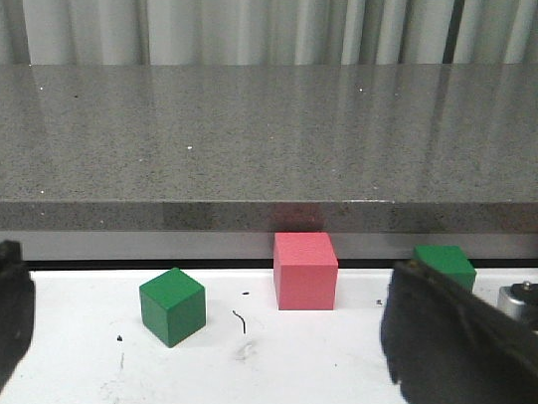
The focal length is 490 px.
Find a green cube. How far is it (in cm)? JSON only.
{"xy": [172, 298], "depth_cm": 47.1}
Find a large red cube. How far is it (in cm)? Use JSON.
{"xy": [304, 260], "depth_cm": 50.3}
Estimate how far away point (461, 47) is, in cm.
108.5
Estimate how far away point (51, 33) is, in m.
1.079
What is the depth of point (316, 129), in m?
0.738
